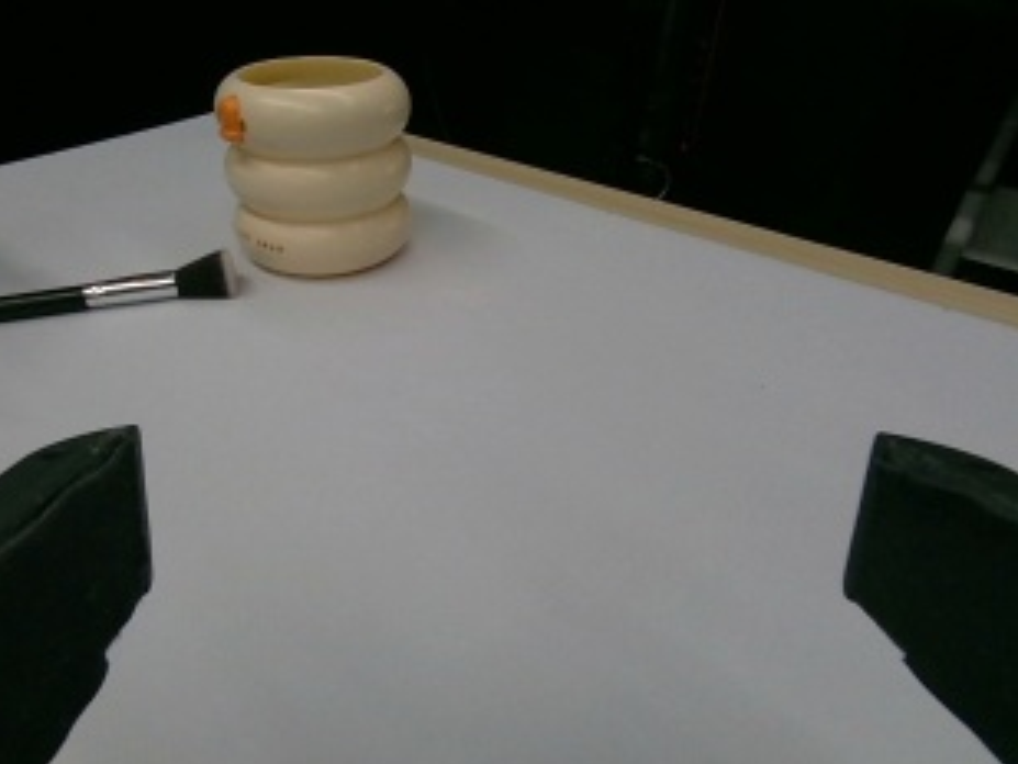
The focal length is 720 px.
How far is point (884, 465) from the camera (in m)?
0.084
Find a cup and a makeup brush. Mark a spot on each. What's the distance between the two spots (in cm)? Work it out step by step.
Cup: pixel (314, 107), depth ≈ 34.6 cm
Makeup brush: pixel (205, 278), depth ≈ 37.7 cm
Difference across the image ≈ 10.0 cm
Depth difference = 37.7 - 34.6 = 3.1 cm
Total distance = √(difference across the image² + depth difference²) = √(10.0² + 3.1²) = 10.5 cm
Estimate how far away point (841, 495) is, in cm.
26.6
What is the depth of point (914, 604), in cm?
8.2
